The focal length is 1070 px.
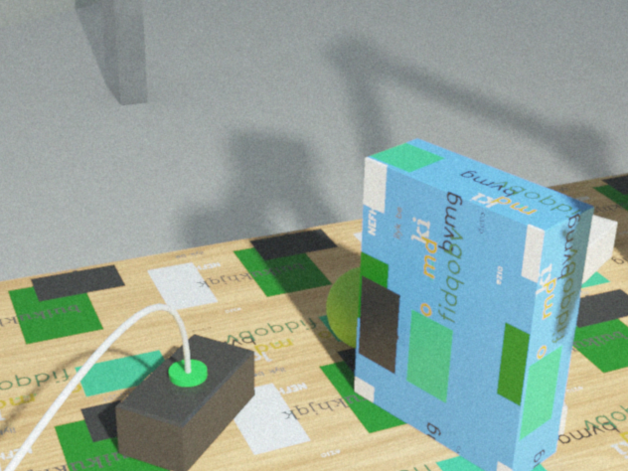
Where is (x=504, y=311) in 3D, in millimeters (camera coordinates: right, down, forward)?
(129, 52, 723)

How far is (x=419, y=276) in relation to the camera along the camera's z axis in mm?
773

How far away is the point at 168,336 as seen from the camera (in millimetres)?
941

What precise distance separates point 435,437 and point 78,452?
26.9 centimetres

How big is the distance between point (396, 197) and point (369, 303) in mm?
101

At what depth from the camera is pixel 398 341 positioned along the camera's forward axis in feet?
2.665

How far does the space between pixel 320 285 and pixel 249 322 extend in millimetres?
94

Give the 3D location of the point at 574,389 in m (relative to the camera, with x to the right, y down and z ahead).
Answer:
(0.216, 0.127, 0.882)

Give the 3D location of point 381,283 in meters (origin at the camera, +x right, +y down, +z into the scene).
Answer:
(0.051, 0.036, 0.807)

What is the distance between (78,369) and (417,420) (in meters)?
0.287

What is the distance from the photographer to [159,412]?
2.515 feet

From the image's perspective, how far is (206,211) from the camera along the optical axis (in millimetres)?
2815

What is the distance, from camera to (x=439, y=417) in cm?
80.5

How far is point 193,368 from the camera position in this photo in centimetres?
80.9

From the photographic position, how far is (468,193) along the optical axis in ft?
2.379

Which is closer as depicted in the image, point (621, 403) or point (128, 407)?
point (128, 407)

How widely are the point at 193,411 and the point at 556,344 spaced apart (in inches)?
10.35

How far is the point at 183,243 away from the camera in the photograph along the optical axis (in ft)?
8.691

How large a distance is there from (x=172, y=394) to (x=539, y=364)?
0.872ft
